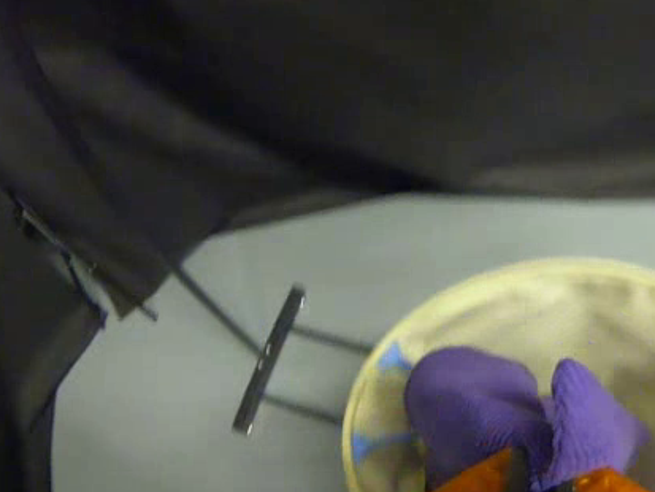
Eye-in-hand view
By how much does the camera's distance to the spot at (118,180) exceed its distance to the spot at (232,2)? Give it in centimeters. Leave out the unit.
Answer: 32.5
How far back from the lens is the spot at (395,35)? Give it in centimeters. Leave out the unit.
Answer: 69.0
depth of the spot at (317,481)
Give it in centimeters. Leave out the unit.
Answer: 78.5
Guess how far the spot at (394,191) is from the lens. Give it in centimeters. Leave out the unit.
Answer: 107.0
